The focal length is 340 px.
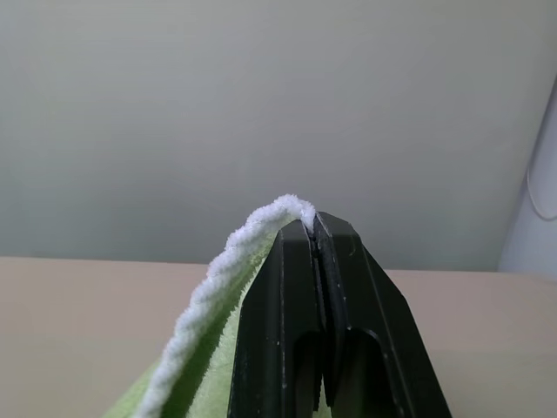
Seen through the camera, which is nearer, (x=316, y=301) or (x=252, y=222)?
(x=316, y=301)

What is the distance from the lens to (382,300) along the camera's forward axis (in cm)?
6.4

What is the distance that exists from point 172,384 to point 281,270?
43 millimetres

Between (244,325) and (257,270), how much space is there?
32mm

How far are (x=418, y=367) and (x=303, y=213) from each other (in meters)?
0.05

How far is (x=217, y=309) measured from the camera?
0.09 metres

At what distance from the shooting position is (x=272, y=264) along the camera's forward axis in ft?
0.24

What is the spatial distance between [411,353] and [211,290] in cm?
5.1

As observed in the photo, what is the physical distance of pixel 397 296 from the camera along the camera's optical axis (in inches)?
2.62

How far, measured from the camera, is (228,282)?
9.1 cm

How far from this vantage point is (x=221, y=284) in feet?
0.30

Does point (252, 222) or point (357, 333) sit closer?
point (357, 333)

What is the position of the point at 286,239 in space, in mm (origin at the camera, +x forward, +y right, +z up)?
(80, 3, -7)

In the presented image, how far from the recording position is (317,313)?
0.203 ft

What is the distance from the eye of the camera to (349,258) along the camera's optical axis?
7.1 centimetres

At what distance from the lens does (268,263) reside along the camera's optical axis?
0.245 ft

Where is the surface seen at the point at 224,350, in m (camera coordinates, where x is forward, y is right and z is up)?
(0.090, -0.013, -0.037)

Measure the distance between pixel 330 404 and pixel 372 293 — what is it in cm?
2.4

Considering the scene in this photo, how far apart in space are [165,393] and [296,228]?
0.05 m

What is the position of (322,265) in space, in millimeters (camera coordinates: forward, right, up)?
(75, 10, -12)
